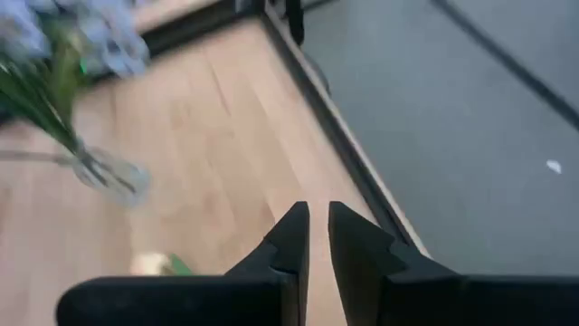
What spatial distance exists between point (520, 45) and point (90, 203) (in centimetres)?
197.9

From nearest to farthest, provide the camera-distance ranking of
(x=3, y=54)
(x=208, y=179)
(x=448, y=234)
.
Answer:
(x=3, y=54)
(x=208, y=179)
(x=448, y=234)

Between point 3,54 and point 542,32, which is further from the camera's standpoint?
point 542,32

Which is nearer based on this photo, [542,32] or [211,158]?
[211,158]

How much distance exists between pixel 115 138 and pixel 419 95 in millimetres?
1367

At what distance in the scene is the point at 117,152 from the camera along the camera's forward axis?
1.550ft

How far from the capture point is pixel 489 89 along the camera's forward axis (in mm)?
1411

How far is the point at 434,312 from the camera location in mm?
43

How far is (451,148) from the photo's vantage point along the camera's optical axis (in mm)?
1290

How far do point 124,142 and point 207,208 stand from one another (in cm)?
20.3

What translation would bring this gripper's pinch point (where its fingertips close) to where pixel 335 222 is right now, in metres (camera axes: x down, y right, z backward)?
(0.000, 0.003, 0.015)

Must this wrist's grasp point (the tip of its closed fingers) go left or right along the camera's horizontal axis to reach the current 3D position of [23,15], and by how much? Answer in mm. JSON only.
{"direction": "left", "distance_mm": 207}

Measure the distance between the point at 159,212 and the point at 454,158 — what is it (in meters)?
1.24

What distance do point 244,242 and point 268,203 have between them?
0.06m

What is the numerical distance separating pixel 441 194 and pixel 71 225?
1219mm

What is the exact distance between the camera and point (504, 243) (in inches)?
42.60

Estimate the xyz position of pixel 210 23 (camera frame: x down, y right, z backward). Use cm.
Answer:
(-27.4, -15.8, -56.7)

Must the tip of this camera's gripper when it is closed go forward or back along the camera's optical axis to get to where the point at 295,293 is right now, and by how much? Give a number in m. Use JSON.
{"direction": "back", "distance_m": 0.052}

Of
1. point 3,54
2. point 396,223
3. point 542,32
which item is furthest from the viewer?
point 542,32

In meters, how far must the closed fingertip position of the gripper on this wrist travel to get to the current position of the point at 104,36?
0.23

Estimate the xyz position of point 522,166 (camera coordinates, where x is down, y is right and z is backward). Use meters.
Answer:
(0.004, 0.962, -1.210)

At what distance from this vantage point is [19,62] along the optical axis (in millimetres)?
223

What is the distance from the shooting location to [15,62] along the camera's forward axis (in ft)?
0.73

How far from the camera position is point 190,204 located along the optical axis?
0.41 meters

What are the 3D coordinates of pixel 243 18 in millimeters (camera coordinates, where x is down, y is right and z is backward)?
(-291, -95, -580)

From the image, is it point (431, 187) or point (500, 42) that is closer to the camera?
point (431, 187)

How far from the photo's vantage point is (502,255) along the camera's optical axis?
1065mm
